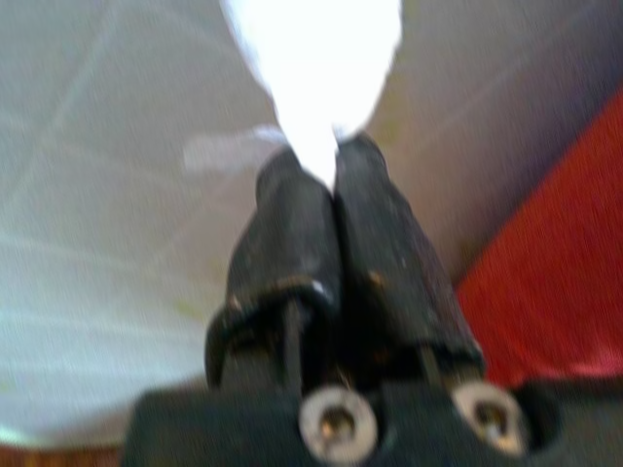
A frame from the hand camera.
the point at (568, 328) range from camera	10.1 inches
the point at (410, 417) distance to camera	2.2 inches
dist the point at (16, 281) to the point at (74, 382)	8.0 inches
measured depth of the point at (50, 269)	10.9 inches
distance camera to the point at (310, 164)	2.8 inches
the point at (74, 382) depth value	16.9 inches
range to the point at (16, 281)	11.0 inches
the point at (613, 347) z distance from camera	9.2 inches
